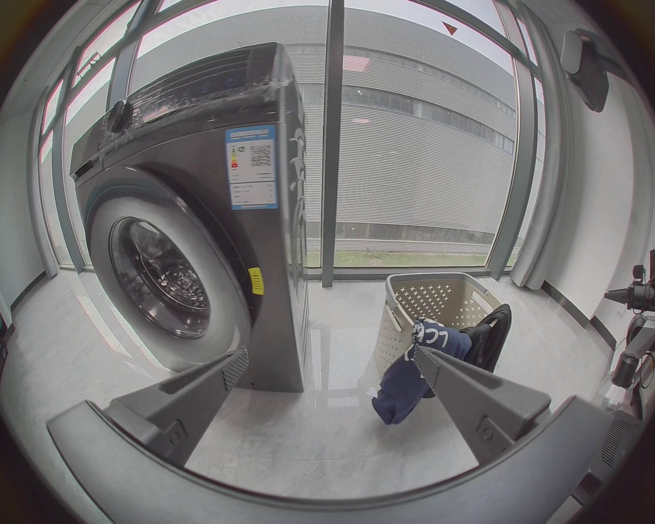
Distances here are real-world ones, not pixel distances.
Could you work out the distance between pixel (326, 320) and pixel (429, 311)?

about 47 cm

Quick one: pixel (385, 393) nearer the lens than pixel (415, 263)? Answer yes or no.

yes

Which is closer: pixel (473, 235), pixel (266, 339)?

pixel (266, 339)

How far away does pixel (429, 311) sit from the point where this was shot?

about 66 cm

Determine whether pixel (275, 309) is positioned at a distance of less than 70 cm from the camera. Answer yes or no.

yes

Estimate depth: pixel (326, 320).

about 85 cm

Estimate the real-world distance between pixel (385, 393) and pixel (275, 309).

about 36 cm

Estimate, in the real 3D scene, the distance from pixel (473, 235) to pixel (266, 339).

about 158 cm

